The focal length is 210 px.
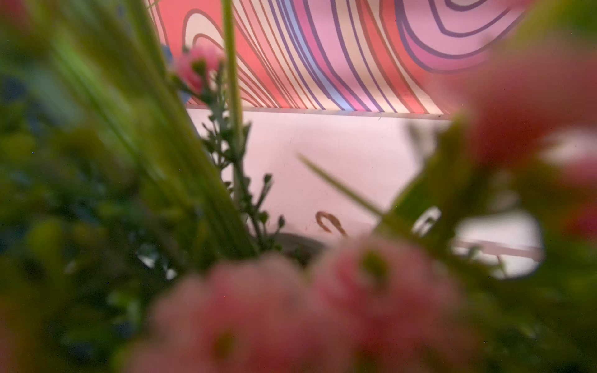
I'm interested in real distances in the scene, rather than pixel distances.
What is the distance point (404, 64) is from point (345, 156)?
138 mm

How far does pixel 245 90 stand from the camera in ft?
1.079

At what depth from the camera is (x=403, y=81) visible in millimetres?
275

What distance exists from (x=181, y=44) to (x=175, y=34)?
0.46 inches

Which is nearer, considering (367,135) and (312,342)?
(312,342)

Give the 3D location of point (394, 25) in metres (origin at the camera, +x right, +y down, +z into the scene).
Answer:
(0.120, -0.170, 0.235)

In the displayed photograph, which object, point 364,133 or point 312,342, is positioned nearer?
point 312,342

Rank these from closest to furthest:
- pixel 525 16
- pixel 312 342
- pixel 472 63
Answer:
pixel 312 342
pixel 525 16
pixel 472 63

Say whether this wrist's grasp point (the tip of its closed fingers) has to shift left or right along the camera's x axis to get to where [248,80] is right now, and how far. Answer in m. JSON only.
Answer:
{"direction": "left", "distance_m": 0.061}

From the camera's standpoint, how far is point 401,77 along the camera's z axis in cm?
27.2

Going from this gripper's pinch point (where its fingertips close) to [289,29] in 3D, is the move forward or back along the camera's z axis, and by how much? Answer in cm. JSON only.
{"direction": "forward", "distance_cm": 16.3}

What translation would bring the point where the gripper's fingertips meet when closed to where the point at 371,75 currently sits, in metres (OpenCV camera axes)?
(0.110, -0.188, 0.183)

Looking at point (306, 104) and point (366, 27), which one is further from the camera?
point (306, 104)

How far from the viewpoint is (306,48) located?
0.271 m

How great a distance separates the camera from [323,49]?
268mm

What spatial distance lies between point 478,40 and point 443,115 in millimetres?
79

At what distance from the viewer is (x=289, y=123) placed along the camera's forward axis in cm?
28.1

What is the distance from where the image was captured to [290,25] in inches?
10.05

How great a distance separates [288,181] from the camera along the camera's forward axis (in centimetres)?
22.6

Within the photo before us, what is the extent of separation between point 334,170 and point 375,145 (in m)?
0.059

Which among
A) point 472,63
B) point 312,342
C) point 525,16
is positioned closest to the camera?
point 312,342

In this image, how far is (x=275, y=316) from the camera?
43 millimetres

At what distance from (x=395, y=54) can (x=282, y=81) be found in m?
0.150

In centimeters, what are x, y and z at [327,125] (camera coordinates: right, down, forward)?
(5.1, -7.3, 27.0)

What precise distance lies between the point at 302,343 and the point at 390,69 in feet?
1.021

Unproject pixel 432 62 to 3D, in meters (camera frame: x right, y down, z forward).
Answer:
(0.176, -0.140, 0.253)

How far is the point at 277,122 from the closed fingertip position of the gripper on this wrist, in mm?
231
